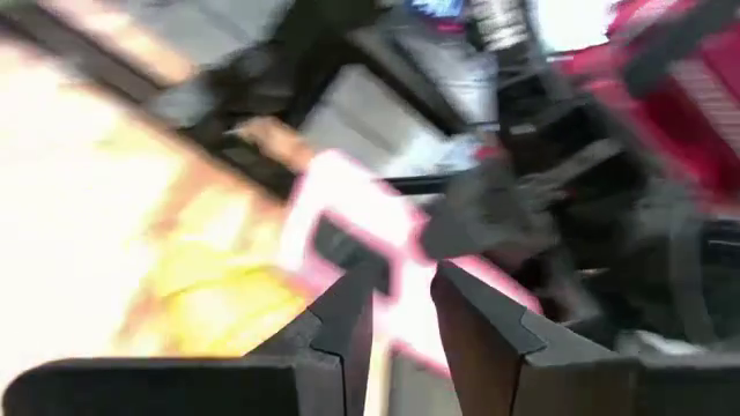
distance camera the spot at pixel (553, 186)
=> 20.3 centimeters
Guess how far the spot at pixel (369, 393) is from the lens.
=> 46.2 centimeters
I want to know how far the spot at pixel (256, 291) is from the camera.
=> 39.1 centimeters
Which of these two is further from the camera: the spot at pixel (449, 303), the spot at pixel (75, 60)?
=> the spot at pixel (75, 60)
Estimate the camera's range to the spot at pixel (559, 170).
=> 20.3 centimeters
